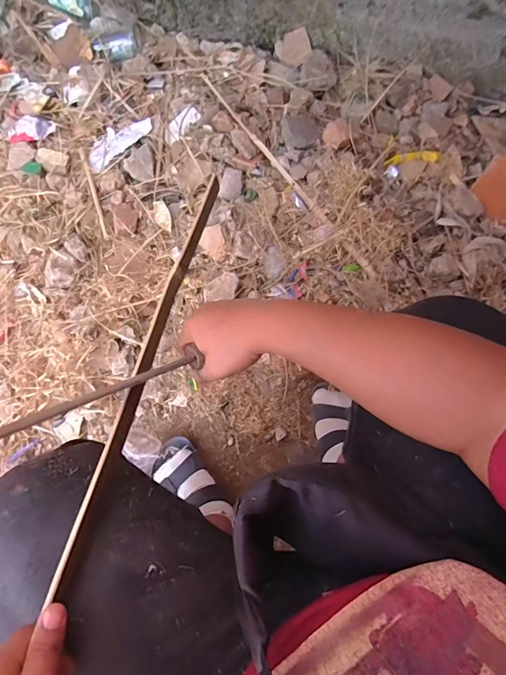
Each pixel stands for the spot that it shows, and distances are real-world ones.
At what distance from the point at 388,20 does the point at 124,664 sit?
1.313 metres

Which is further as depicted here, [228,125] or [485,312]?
[228,125]

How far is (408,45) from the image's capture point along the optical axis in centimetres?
100.1

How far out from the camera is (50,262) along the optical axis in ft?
2.791

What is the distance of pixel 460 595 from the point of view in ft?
0.893

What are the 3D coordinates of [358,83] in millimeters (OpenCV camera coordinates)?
(273, -659, 1011)

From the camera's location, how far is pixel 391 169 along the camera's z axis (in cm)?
93.1

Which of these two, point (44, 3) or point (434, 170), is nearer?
point (434, 170)

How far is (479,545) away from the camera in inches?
13.25

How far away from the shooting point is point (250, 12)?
3.310 feet

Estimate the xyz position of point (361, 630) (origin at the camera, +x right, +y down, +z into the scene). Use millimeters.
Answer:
(78, 209, 278)

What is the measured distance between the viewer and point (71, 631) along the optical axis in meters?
0.313

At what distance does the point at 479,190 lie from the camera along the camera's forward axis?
3.083ft

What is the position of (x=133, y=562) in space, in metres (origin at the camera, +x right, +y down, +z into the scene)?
(-0.107, 0.201, 0.348)

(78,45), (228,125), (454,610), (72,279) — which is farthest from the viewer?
(78,45)

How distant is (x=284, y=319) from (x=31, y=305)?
674mm

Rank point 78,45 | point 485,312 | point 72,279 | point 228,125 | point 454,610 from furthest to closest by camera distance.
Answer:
1. point 78,45
2. point 228,125
3. point 72,279
4. point 485,312
5. point 454,610

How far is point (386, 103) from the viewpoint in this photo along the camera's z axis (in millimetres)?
1002

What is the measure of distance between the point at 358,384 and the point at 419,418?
0.057 m

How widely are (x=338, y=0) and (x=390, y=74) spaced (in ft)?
0.699

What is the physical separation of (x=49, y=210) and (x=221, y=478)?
2.330 feet

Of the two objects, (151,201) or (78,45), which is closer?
(151,201)

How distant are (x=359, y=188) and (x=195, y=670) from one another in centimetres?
84.6
